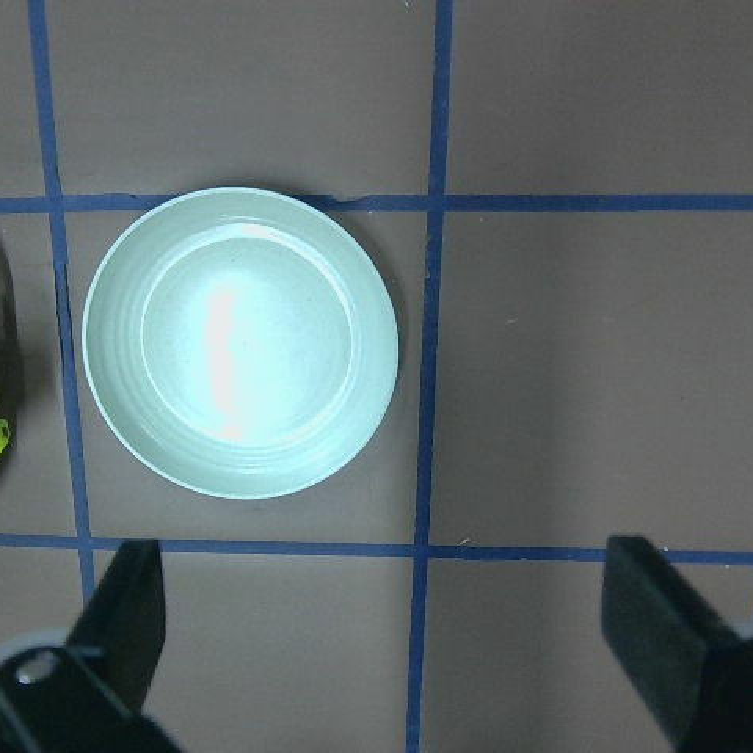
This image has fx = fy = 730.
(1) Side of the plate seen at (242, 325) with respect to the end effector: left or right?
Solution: Looks like left.
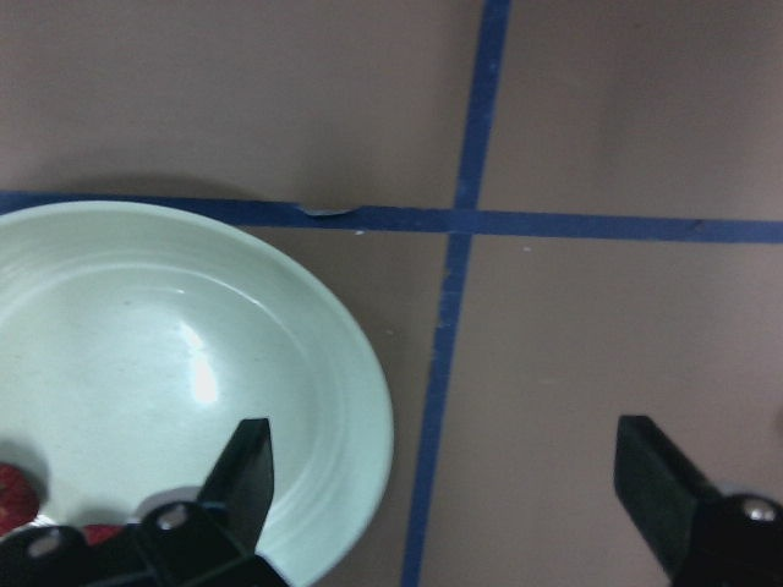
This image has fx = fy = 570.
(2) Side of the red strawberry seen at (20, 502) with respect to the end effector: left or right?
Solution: Looks like left.
